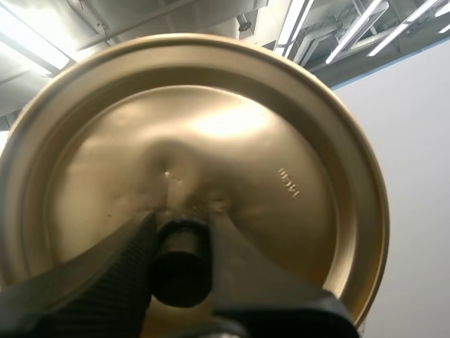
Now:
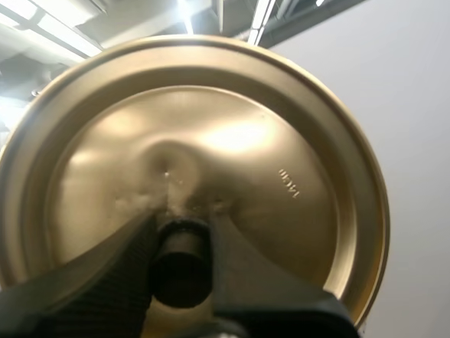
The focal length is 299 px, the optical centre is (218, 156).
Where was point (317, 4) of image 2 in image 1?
[327, 63]
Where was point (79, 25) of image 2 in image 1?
hidden
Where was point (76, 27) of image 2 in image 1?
hidden
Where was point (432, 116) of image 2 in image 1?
[436, 178]
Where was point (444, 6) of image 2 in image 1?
[440, 80]
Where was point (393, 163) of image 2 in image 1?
[400, 222]
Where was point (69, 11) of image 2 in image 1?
hidden
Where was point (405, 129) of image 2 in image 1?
[410, 189]
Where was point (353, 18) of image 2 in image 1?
[358, 87]
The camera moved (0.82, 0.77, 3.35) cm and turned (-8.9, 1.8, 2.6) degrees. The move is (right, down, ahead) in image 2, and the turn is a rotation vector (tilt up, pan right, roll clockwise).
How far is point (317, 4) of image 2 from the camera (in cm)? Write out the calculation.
Same point in image 1: (327, 63)
Lens distortion: small
Without the rotation = (327, 63) rotated by (8.9, -1.8, -2.6) degrees = (318, 5)
Shift in x = 318 - 317 = 1 px, too small to triangulate
Depth ≈ 448.9 cm
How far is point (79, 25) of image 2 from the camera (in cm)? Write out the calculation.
Same point in image 1: hidden, so can't triangulate
Depth ≈ 248.6 cm
